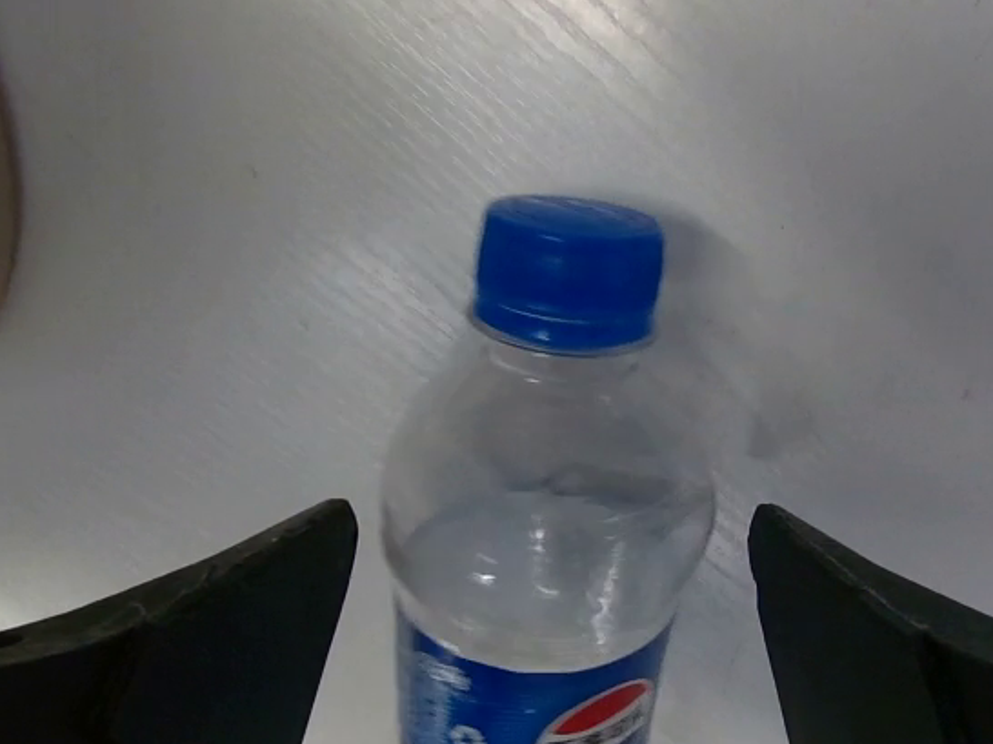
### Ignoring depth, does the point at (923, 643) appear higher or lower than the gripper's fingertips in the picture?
lower

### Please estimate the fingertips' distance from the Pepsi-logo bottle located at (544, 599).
2.1 cm

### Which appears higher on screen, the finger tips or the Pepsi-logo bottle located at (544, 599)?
the finger tips

